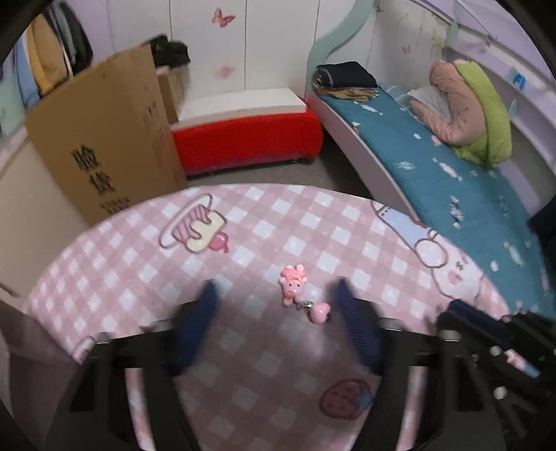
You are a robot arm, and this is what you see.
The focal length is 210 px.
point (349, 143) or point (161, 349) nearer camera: point (161, 349)
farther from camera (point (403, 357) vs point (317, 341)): point (317, 341)
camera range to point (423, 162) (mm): 689
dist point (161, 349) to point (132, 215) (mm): 132
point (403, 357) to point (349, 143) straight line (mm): 958
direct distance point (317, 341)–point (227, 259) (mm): 75
